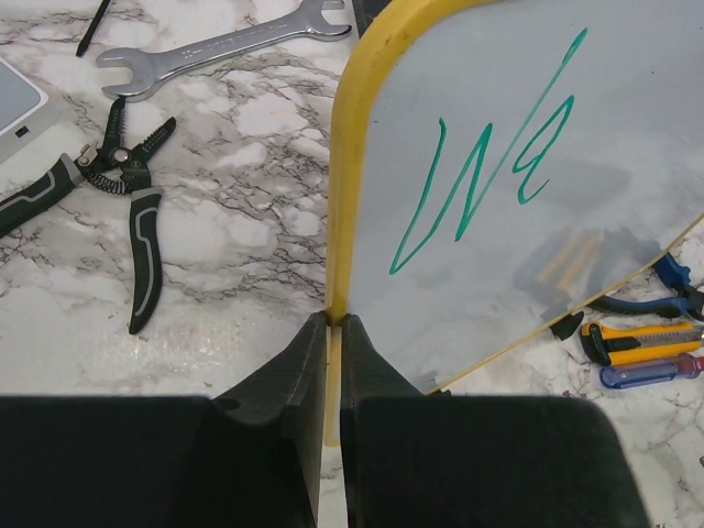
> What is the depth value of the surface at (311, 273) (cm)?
33.5 cm
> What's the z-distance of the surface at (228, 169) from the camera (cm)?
33.7 cm
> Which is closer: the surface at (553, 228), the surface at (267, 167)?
the surface at (553, 228)
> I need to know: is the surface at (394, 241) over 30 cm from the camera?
no
